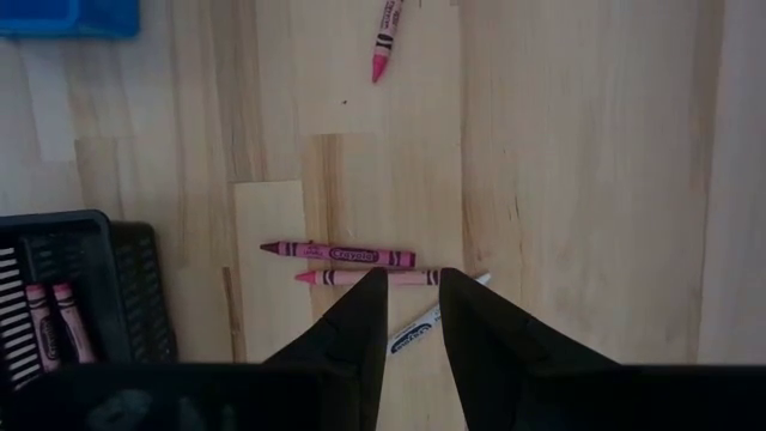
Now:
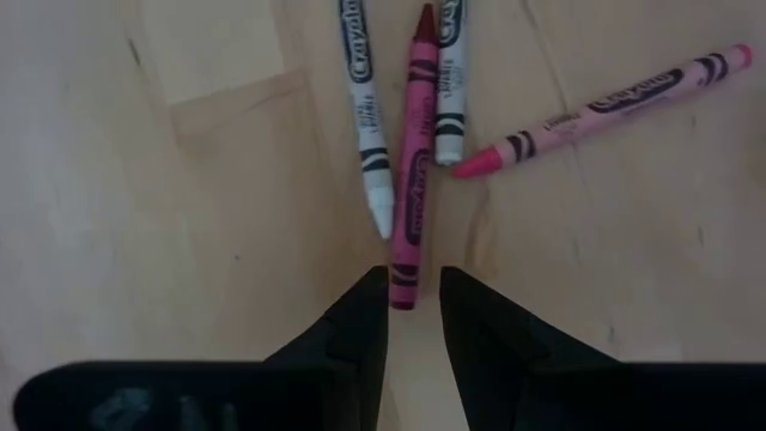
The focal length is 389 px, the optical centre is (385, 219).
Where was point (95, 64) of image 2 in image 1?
out of view
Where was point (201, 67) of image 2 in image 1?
out of view
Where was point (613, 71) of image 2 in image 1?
out of view
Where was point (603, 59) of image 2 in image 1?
out of view
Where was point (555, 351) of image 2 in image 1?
on the gripper
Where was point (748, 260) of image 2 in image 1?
out of view
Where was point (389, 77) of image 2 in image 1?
out of view
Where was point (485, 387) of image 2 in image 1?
on the gripper
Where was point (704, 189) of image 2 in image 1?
out of view
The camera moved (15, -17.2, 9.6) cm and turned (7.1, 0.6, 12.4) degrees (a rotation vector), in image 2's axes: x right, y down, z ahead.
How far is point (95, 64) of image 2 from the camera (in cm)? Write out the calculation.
In image 1: out of view, so can't triangulate
Depth ≈ 12.2 cm
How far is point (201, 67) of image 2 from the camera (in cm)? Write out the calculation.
In image 1: out of view, so can't triangulate
Depth ≈ 12.1 cm
